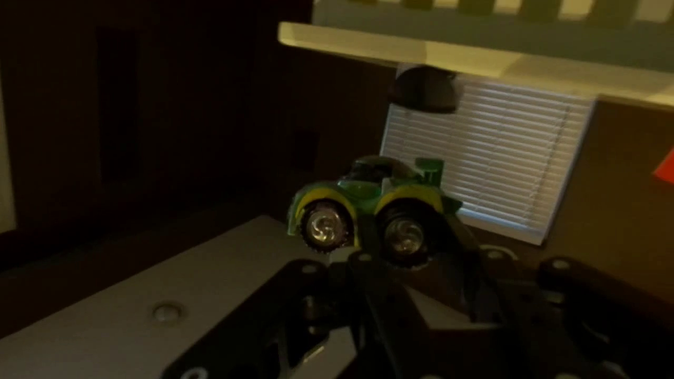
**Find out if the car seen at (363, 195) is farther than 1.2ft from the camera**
No.

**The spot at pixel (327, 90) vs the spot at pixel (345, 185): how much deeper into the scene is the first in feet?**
7.8ft.

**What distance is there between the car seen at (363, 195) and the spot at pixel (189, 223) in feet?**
8.2ft.

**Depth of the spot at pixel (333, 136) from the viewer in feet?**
8.6ft.

